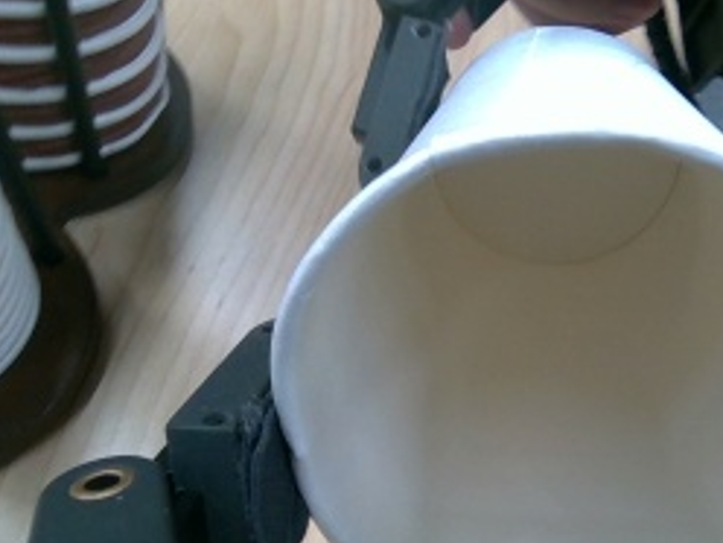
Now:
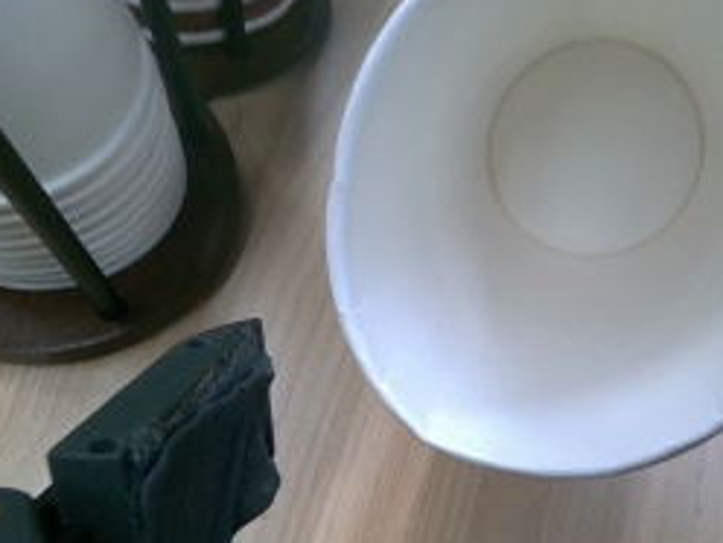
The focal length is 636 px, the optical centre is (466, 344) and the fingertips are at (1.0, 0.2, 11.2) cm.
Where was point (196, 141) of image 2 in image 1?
[49, 262]
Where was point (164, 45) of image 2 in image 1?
[8, 171]
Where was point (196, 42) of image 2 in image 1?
[47, 167]
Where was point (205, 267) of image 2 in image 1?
[60, 392]
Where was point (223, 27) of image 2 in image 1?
[77, 152]
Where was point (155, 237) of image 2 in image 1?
[2, 365]
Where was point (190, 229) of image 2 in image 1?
[43, 354]
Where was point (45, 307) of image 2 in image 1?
out of view
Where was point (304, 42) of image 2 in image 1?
[166, 161]
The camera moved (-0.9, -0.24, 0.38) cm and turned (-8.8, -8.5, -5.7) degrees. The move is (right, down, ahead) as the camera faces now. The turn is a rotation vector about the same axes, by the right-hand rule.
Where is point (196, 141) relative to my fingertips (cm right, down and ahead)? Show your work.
Same point in image 1: (49, 262)
Lens distortion: small, but there's too little parallax to triangulate reliably
Estimated depth: about 20.4 cm
Right of the camera = (x - centre x) * depth / focal length = (196 - 466) * 20.4 / 636 = -8.7 cm
Down from the camera = (y - centre y) * depth / focal length = (141 - 344) * 20.4 / 636 = -6.5 cm
Offset = (right, down, depth) - fingertips = (-8.7, -6.5, 20.4) - (1.0, 0.2, 11.2) = (-9.7, -6.7, 9.2) cm
Between the fingers? no
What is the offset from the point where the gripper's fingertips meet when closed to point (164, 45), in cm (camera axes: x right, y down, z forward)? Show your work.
Same point in image 1: (8, 171)
Lens distortion: small, but there's too little parallax to triangulate reliably
Estimated depth: about 16.8 cm
Right of the camera: about -8.1 cm
Down from the camera: about -8.0 cm
Offset = (right, down, depth) - fingertips = (-8.1, -8.0, 16.8) - (1.0, 0.2, 11.2) = (-9.1, -8.2, 5.6) cm
Between the fingers? no
